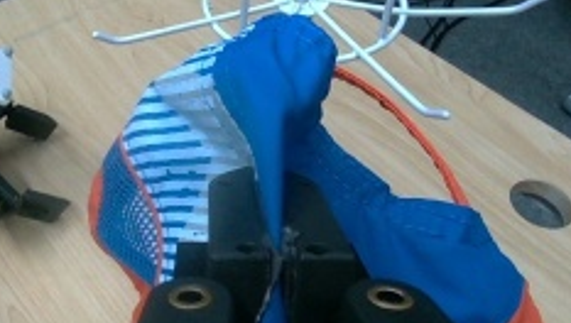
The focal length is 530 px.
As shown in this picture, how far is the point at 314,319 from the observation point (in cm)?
8.0

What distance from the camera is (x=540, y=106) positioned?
154.0 cm

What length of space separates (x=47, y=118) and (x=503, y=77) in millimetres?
1428

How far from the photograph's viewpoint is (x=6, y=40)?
0.551m

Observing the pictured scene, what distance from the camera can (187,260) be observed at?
8.6 cm

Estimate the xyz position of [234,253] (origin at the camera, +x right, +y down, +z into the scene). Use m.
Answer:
(-0.008, 0.014, 0.080)

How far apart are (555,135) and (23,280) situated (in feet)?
1.573

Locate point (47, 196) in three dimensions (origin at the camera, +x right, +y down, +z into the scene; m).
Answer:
(-0.182, 0.027, 0.386)

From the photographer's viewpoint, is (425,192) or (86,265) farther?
(425,192)

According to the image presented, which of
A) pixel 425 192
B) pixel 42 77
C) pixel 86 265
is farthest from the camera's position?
pixel 42 77

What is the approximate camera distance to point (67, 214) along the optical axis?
1.360 feet

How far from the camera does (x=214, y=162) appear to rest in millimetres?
133

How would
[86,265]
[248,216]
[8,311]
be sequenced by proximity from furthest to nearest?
[86,265]
[8,311]
[248,216]

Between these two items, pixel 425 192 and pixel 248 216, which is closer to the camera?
pixel 248 216

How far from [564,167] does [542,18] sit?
1.488 metres

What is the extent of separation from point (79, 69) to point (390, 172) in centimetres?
32.1

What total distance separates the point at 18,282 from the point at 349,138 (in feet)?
1.011

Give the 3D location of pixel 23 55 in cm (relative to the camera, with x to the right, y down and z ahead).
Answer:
(-27.6, -11.3, 53.4)

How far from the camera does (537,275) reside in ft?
1.407

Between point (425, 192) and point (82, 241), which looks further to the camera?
point (425, 192)

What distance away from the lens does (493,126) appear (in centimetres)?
53.0

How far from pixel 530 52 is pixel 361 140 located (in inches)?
54.39

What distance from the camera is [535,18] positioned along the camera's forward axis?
1812mm
